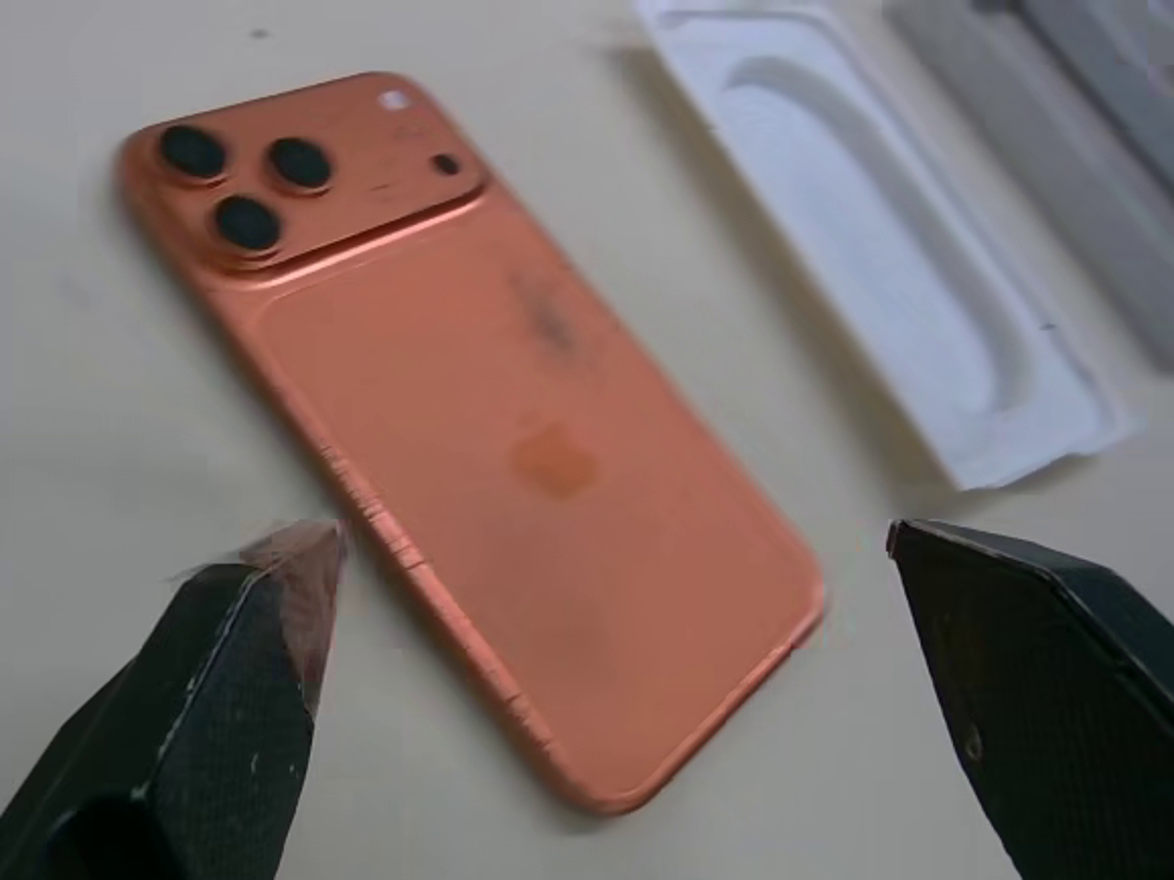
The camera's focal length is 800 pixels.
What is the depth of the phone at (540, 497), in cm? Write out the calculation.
Actual size: about 16.3 cm
Endpoints: (223, 109), (722, 720)
Apparent size = sqrt((722 - 223)^2 + (720 - 109)^2) = 789 px
Depth = focal length * actual size / apparent size = 800 * 16.3 / 789 = 16.5 cm
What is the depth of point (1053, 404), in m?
0.237
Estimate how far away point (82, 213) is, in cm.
16.4
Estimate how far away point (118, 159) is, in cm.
17.1
